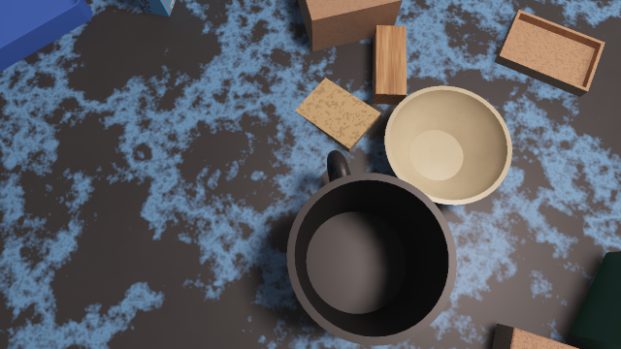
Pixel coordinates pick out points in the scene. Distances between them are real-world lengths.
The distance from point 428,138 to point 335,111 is 0.085m.
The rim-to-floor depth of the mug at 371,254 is 0.090m.
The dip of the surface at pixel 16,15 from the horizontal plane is 0 deg.
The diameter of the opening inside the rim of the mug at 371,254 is 0.090m.
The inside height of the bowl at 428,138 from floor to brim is 0.030m.
